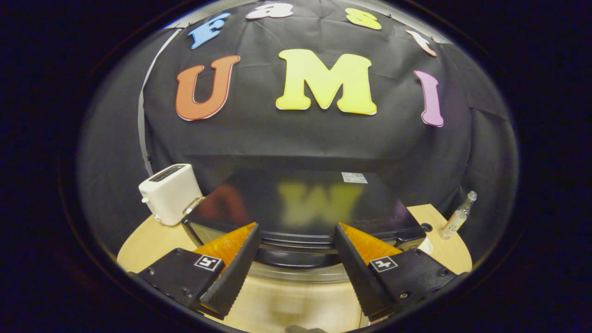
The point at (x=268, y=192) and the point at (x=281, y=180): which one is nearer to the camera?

the point at (x=268, y=192)

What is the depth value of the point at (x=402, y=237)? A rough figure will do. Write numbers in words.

one hundred twenty-eight millimetres

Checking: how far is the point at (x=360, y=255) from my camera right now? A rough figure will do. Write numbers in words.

eighty-two millimetres

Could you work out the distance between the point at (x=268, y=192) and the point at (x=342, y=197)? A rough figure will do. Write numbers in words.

one hundred twenty millimetres

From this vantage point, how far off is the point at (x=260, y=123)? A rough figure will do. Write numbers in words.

four hundred seventy-seven millimetres

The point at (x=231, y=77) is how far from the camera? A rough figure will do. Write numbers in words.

four hundred eleven millimetres

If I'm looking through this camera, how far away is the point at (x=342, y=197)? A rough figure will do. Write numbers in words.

two hundred twenty-seven millimetres

